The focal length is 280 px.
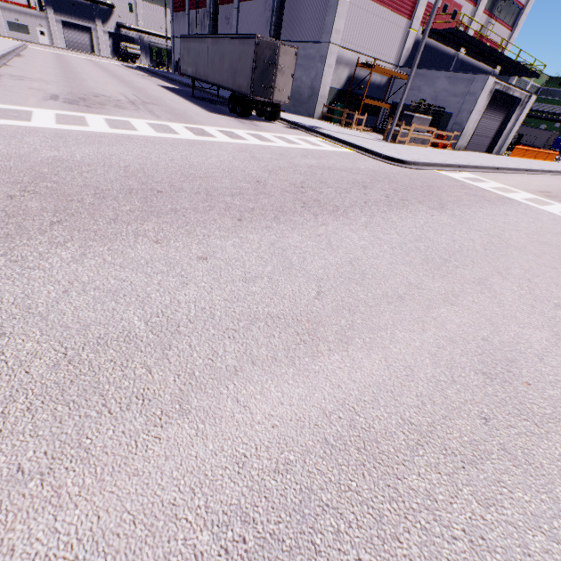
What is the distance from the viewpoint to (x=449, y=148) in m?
21.8

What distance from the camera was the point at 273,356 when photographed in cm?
275

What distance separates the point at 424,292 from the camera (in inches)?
167

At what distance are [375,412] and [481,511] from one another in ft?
2.87

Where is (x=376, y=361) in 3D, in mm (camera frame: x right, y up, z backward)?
(988, -831, -2937)

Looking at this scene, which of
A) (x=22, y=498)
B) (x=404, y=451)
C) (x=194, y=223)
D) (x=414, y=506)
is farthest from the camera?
(x=194, y=223)

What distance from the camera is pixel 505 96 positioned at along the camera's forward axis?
75.0 ft

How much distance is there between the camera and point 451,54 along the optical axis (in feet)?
89.9

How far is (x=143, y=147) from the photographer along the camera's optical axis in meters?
8.06

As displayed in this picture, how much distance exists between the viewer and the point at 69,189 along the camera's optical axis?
498 centimetres

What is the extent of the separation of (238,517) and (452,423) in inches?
76.2

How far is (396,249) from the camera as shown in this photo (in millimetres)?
5338

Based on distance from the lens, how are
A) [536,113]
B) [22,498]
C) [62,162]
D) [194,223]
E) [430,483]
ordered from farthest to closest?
[536,113], [62,162], [194,223], [430,483], [22,498]

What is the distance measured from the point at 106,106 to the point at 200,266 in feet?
43.0

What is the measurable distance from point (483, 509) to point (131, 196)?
6091 millimetres

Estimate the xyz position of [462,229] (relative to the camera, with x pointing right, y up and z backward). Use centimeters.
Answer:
(454, 128, -709)

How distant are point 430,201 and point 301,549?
30.7 feet

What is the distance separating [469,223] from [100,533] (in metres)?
9.00

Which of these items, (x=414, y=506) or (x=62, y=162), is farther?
(x=62, y=162)

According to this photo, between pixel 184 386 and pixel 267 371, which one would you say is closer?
pixel 184 386

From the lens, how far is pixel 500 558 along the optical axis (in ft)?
5.79

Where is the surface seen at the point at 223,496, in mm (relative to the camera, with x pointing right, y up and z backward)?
(-356, -1342, -1777)

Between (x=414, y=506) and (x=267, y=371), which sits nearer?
(x=414, y=506)
